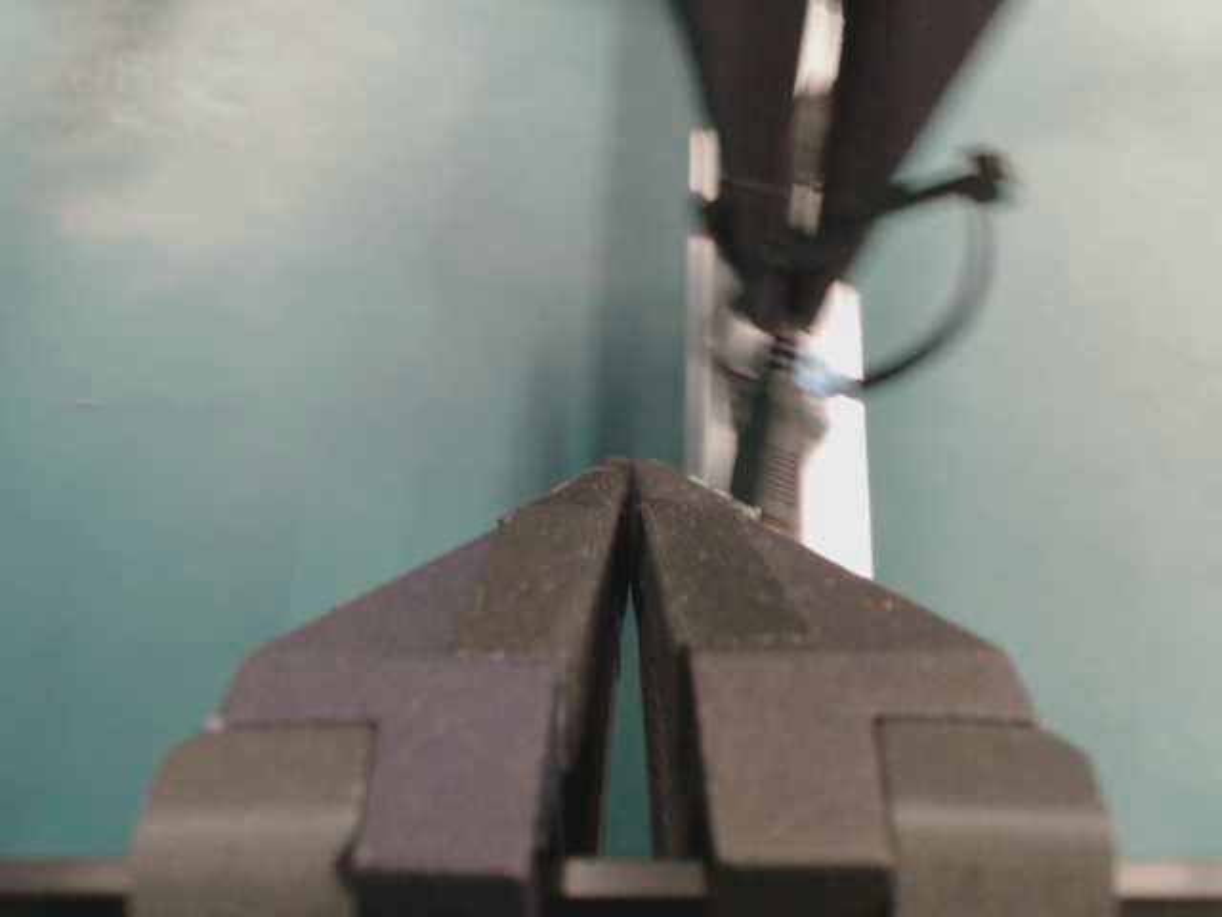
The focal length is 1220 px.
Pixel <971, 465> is 0 cm above the table.
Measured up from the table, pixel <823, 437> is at 3 cm.
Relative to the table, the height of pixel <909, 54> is 10 cm.
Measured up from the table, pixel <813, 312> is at 6 cm.
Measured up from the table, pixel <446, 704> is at 17 cm.
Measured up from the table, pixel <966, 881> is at 18 cm.
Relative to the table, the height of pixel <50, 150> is 0 cm.
